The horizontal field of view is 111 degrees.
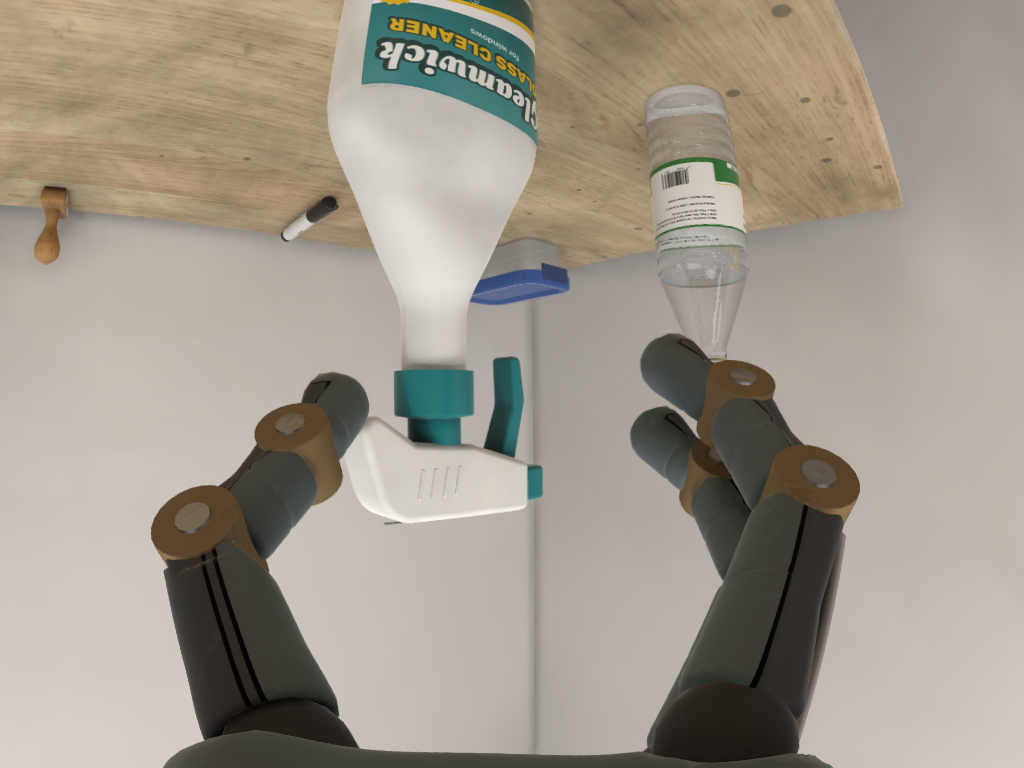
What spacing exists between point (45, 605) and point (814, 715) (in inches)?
40.32

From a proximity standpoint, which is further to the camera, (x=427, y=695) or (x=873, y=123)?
(x=427, y=695)

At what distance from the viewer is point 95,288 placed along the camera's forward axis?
0.479 metres

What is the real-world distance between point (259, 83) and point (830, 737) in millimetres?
995

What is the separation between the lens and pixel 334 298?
28.08 inches

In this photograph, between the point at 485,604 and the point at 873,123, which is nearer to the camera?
the point at 873,123

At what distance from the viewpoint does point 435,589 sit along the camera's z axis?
81.6 centimetres

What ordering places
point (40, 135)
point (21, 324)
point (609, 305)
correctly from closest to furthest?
point (40, 135) < point (21, 324) < point (609, 305)

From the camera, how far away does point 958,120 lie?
0.446 meters

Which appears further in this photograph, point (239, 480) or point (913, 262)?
point (913, 262)

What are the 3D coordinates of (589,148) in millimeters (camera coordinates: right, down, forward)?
(68, -207, 429)

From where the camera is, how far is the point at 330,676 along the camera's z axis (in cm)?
67.0

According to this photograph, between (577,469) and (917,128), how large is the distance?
2.513 ft

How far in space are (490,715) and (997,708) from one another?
0.869 m

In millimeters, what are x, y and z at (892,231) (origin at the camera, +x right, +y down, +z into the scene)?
(488, -196, 534)

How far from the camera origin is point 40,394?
1.411ft

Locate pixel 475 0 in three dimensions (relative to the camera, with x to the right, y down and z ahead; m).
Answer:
(-0.017, -0.176, 0.197)

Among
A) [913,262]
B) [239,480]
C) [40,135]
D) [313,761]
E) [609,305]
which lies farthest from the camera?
[609,305]

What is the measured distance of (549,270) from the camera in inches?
26.74

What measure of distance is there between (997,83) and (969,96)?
0.167 ft

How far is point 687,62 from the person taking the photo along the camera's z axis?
0.952 ft

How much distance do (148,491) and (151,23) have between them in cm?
51.6

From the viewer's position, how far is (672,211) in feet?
1.048
